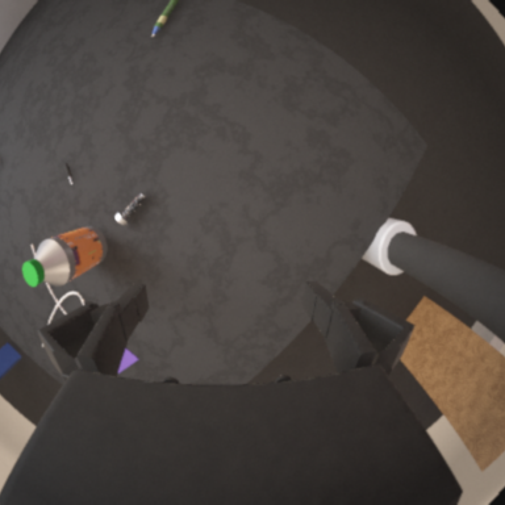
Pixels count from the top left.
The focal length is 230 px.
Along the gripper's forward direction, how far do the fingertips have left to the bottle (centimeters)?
~9.3 centimeters
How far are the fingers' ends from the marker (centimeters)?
~42.6 centimeters
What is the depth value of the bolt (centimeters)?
~29.1 centimeters
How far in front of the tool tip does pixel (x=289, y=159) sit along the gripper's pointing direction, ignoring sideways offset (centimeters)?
~18.1 centimeters
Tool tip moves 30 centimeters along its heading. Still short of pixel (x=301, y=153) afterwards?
no
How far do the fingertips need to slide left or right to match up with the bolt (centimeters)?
14.2 centimeters to the left
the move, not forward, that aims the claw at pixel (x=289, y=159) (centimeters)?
8.9 centimeters to the right / 10.7 centimeters up
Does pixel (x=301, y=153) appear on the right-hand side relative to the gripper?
yes
